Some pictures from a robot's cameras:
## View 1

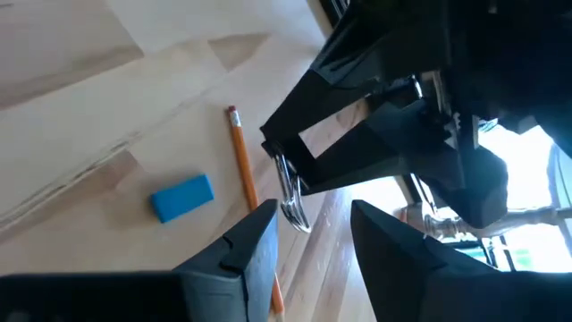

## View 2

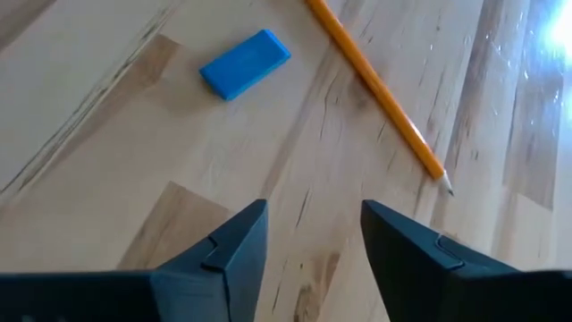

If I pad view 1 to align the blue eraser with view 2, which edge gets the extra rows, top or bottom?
bottom

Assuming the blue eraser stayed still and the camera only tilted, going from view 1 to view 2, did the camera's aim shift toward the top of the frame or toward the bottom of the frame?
toward the bottom of the frame

